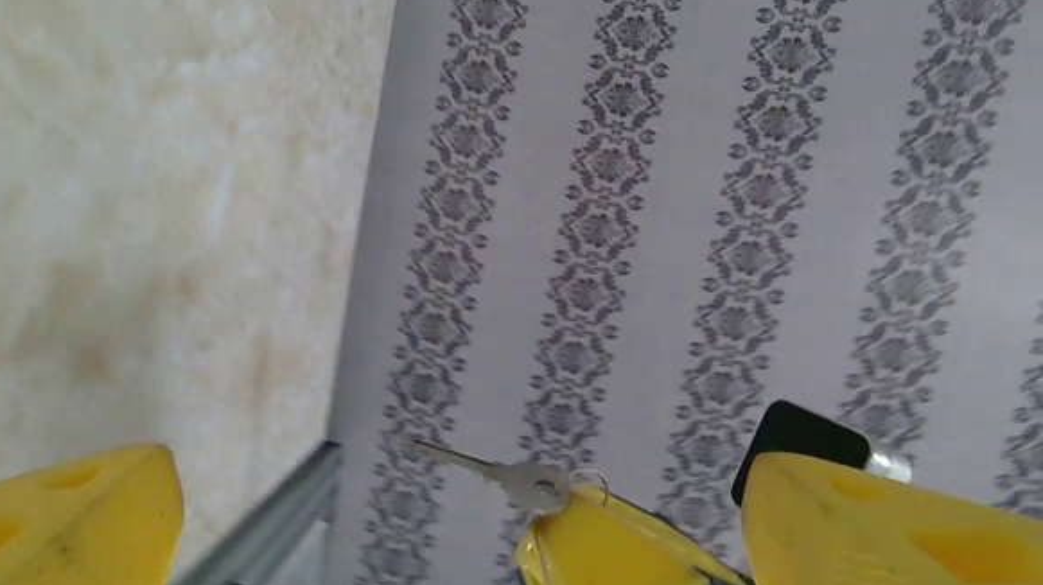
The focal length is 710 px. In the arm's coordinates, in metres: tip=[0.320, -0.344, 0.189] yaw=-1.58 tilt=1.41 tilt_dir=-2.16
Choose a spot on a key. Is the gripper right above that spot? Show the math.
Key: at (537, 488)
Going straight down, the gripper lands: left of the image
Gap right in the image ≈ 0.022 m
Gap up in the image ≈ -0.094 m
Image right, in the arm's axes = (cos(yaw), sin(yaw)) = (cos(-1.58), sin(-1.58)) = (-0.009, -1.000)
Image up, in the arm's axes = (-sin(yaw), cos(yaw)) = (1.000, -0.009)
Move = gap right · image right + gap up · image up = 0.022 · (-0.009, -1.000) + (-0.094) · (1.000, -0.009) = (-0.094, -0.021) m
Target = tip + move = (0.320, -0.344) + (-0.094, -0.021) = (0.226, -0.365) m
Distance to move = √((-0.094)² + (-0.021)²) = 0.096 m
Lined up (within 0.02 m)? 0.096 ≥ 0.02, so no
